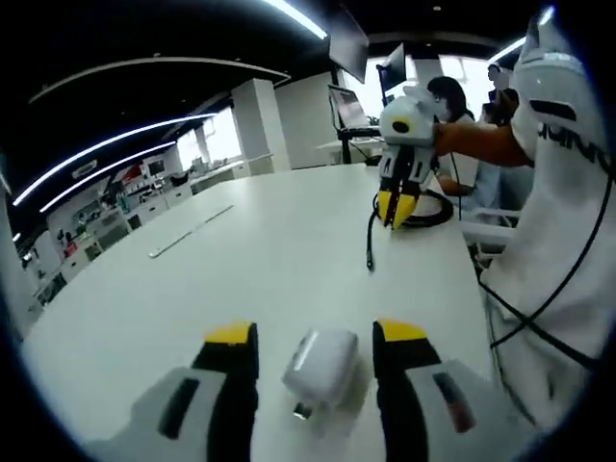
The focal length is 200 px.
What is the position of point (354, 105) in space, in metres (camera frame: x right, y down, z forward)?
(0.231, -0.676, 0.937)

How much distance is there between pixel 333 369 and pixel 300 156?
18.446 ft

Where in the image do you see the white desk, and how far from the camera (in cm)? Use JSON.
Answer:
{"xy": [250, 261], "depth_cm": 28.7}

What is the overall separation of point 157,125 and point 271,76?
316.1 centimetres

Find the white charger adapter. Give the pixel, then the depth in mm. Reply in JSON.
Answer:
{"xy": [321, 358], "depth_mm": 98}

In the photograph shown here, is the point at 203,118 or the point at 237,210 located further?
the point at 203,118

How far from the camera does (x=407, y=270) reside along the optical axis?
201 millimetres

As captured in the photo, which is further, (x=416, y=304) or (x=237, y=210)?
(x=237, y=210)

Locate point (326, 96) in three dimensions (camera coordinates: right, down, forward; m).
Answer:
(0.361, -3.295, 4.237)

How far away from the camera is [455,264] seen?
0.610ft

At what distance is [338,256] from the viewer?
256 millimetres

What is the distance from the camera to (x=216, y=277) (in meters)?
0.263

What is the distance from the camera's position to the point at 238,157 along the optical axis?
512.6 centimetres

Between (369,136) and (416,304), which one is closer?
(416,304)

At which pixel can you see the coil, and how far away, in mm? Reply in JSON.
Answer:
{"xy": [431, 210], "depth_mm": 313}

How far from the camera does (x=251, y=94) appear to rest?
3.638 m

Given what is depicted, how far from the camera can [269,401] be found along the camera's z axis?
0.344 feet

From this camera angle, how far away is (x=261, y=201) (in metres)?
0.554

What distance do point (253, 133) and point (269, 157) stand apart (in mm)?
747

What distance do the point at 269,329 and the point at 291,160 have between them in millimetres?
5724

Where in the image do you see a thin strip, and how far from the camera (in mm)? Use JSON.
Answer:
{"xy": [191, 231], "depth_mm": 463}

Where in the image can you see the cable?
(370, 241)
